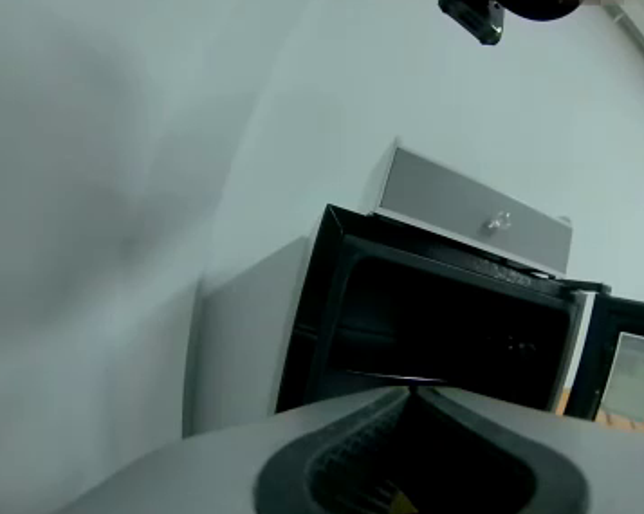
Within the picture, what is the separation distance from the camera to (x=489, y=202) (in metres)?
0.235

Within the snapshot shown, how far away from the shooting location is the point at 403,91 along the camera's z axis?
21.22 inches

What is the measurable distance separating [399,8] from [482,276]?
701 mm

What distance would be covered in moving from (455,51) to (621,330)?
0.734m

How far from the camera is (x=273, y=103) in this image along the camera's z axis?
0.507 meters

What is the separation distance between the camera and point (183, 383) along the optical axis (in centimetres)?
49.9

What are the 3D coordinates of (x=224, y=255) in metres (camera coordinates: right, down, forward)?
(-0.180, -0.003, 0.514)

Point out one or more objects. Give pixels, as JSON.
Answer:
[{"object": "fridge", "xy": [430, 314]}]

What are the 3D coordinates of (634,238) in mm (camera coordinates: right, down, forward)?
(1277, -71, 656)

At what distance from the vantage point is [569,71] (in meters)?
0.581

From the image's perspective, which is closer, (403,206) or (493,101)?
(403,206)

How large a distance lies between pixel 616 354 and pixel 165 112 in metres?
0.796

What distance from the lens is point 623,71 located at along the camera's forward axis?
0.601 metres

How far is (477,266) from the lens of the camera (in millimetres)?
252

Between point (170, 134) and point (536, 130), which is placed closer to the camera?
point (170, 134)

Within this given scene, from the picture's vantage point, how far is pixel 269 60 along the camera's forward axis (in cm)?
47.7

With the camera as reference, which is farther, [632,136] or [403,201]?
[632,136]

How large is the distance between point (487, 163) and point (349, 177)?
0.372 metres
